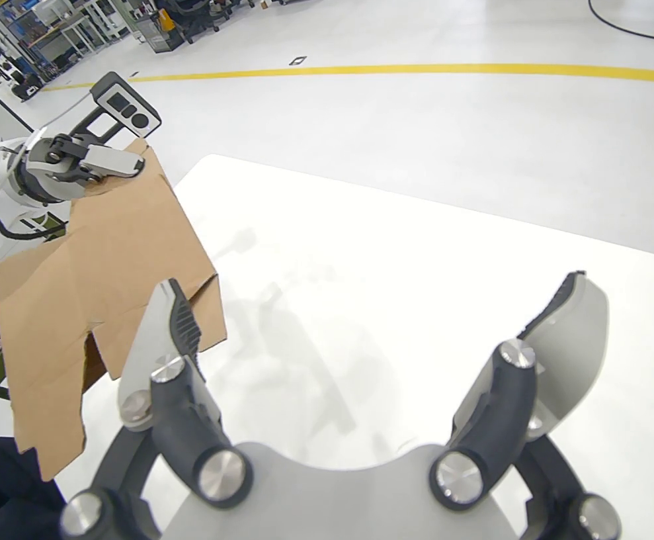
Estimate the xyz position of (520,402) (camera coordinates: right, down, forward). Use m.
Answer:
(0.041, 0.028, 0.064)

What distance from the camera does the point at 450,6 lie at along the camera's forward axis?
2060 mm

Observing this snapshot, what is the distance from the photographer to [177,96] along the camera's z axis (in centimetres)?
268.4

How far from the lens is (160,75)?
313.1cm

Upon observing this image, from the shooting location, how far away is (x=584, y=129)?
1.129 meters

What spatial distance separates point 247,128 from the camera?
6.665 ft

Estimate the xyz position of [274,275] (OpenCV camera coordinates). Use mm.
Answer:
(-82, 6, 481)

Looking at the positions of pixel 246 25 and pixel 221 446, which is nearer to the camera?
pixel 221 446

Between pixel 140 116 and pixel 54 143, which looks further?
pixel 140 116

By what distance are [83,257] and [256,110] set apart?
2180 millimetres

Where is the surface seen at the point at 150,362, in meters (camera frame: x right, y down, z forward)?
(-0.048, 0.025, 0.089)

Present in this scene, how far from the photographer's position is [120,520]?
0.217 feet

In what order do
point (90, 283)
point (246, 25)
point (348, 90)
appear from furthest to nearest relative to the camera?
point (246, 25), point (348, 90), point (90, 283)

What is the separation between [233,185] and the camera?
0.635 metres

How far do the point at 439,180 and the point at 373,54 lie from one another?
1.346 metres

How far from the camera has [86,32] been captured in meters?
4.181

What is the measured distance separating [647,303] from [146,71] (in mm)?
4395

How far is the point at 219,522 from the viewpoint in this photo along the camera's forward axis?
2.21 inches

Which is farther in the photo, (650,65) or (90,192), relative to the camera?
(650,65)

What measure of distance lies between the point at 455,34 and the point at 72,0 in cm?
519.9

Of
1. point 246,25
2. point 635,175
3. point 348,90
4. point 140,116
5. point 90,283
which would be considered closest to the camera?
point 90,283

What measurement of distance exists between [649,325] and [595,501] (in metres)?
0.333

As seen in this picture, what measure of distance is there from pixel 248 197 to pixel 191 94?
262.5 centimetres
